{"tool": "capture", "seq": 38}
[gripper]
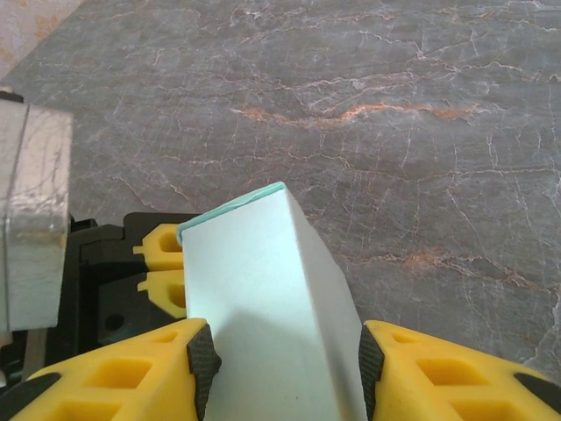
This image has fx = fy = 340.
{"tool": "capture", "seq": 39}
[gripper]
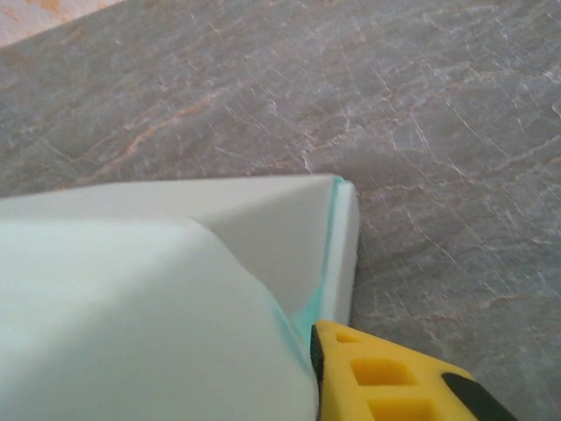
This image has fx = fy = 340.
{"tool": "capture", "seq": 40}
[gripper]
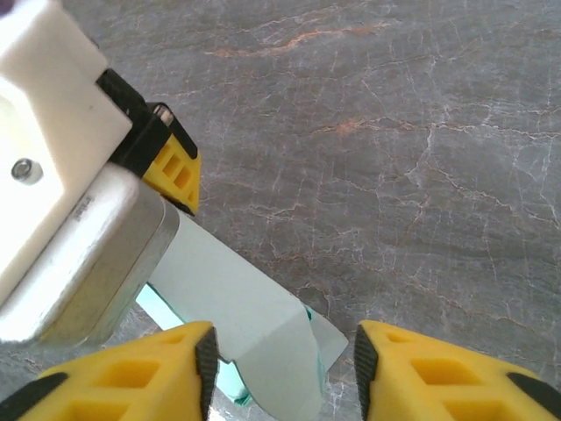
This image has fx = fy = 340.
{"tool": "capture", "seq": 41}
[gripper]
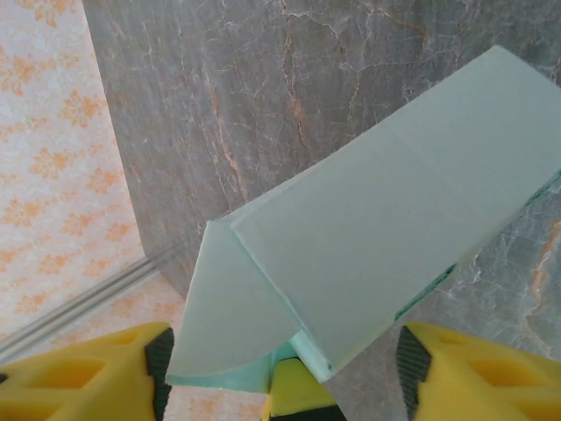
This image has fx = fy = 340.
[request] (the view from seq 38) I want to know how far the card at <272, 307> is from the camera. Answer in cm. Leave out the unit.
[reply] 9.3
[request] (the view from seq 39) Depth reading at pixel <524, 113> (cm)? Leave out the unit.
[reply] 18.5
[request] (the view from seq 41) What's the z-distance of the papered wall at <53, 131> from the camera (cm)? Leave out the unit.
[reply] 47.9
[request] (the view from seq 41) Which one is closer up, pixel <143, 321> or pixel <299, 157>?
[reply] pixel <299, 157>
